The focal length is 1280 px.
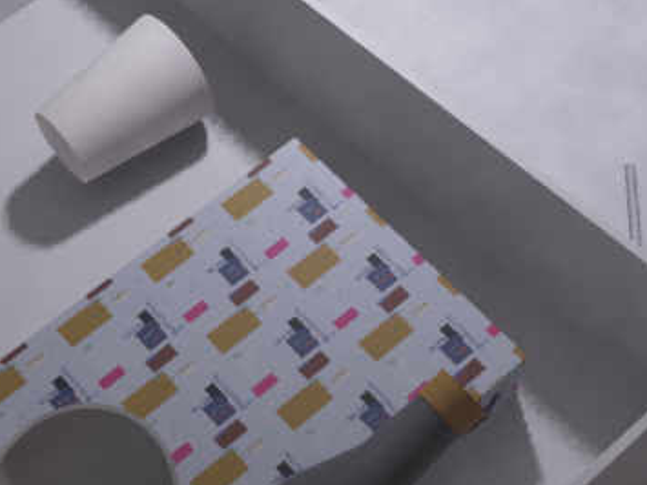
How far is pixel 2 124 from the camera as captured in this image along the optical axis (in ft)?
3.059

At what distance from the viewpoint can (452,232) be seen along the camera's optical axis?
0.841 m

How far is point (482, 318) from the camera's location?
73.7cm

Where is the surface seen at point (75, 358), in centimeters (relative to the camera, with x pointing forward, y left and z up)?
(73.0, 14.3, -6.7)

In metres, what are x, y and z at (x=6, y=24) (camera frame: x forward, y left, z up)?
(0.989, 0.246, 0.169)

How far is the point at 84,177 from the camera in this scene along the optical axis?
2.825ft

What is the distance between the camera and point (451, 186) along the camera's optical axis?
0.808 metres

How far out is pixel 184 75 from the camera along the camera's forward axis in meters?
0.854

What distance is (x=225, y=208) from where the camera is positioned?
776 millimetres

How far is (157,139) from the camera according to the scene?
2.860 ft

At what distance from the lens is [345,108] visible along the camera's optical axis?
862 mm
